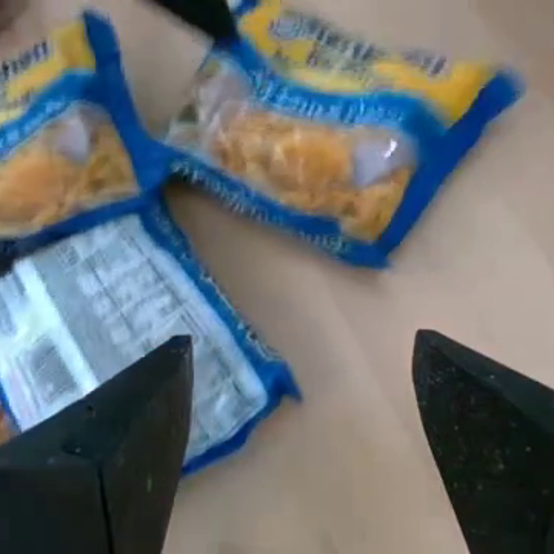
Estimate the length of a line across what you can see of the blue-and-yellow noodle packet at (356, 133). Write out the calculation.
Physical size ≈ 12.7 cm
Opposite edges: (203, 63), (446, 175)
Size in the image = sqrt((446 - 203)^2 + (175 - 63)^2) = 268 px
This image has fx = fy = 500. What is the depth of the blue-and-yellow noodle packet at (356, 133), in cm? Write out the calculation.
Distance = focal length * physical size / size in the image = 500 * 12.7 / 268 = 23.7 cm
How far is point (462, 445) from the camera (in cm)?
8.5
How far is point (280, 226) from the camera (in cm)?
22.9
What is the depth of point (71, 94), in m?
0.24
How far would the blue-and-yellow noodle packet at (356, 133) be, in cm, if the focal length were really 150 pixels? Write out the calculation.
Distance = focal length * physical size / size in the image = 150 * 12.7 / 268 = 7.1 cm
